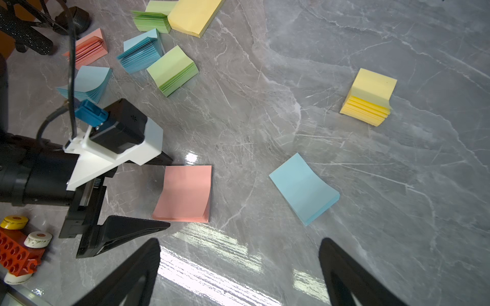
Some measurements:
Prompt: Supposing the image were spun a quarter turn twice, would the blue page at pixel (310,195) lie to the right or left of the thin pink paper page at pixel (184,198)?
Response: Left

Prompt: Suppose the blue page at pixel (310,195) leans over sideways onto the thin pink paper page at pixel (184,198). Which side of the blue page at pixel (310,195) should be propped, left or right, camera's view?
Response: Left

